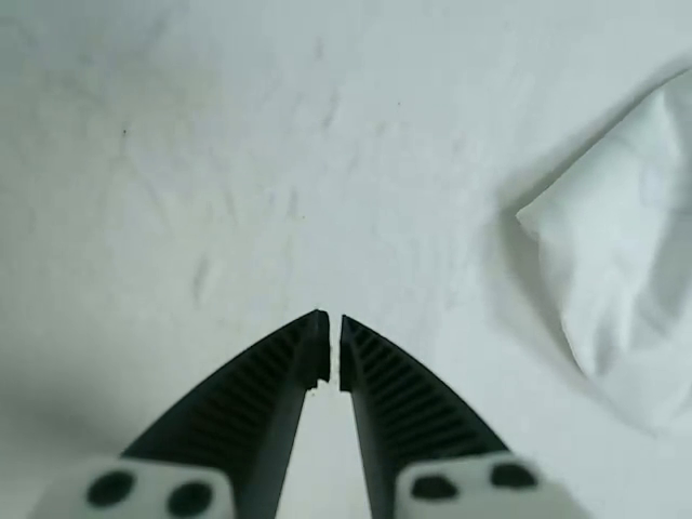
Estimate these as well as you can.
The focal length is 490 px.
How far is the white shirt @ (627, 269) located from point (659, 466)? No need to be exact. Tell me briefly. Approximately 14 cm.
What distance is the white shirt @ (627, 269) from the camera at? No need to be exact. Tell me briefly. Roughly 26 cm from the viewpoint.
what depth is point (335, 102) at
No need to be exact. Tell me briefly. Around 25 cm.
Point (477, 274) — depth? No need to be exact. Tell me briefly. About 27 cm from the camera.
How far is point (242, 145) located from point (61, 66)? No need to be exact. Tell me briefly. Close to 10 cm.
Camera distance of point (659, 466)? No need to be exact. Tell me briefly. 30 cm from the camera.
Find the depth of point (132, 341). No need to be exact. Tell me briefly. Maybe 26 cm.
